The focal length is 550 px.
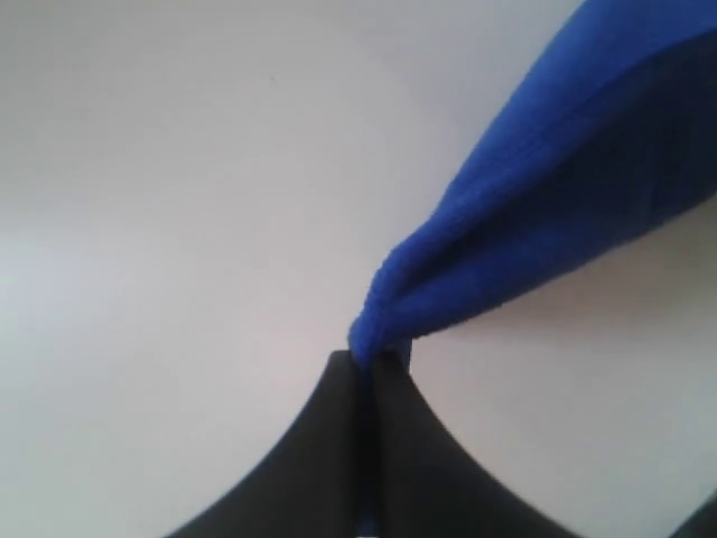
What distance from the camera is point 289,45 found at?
0.419 metres

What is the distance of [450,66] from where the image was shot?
0.390 meters

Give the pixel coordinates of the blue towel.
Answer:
(538, 202)

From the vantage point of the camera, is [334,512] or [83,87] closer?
[334,512]

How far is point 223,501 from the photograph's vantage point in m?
0.067

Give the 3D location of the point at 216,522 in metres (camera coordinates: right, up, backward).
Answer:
(-0.015, -0.031, -0.062)

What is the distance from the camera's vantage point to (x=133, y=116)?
44.4 centimetres

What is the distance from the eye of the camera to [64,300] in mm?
445

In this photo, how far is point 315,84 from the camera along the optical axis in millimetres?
412

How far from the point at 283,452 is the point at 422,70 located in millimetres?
356

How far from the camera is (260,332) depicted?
407 mm

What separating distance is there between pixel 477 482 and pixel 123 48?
472mm

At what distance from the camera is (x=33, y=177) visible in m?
0.461

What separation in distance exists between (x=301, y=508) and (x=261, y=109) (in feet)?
1.264

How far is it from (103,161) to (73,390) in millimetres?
182

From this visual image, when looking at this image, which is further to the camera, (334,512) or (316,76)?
(316,76)

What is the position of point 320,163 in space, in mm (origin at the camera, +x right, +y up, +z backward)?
(-26, 60, -406)
